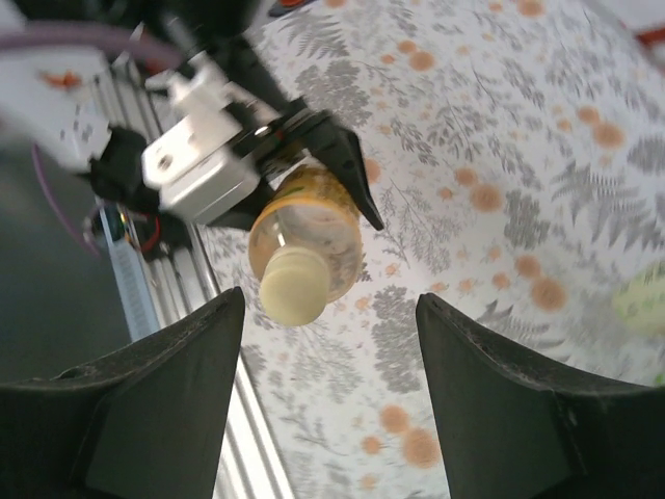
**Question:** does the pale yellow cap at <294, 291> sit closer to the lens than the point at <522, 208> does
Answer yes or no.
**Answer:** yes

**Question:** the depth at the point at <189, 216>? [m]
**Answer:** 0.20 m

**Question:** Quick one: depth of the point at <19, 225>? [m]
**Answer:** 0.65 m

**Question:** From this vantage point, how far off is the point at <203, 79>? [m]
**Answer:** 0.16 m

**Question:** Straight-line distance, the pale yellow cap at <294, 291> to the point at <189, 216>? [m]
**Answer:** 0.07 m

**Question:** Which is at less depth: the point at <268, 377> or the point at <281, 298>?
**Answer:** the point at <281, 298>

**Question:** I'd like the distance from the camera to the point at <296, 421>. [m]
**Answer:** 0.48 m

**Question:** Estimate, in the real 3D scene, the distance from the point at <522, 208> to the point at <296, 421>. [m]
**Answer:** 0.40 m

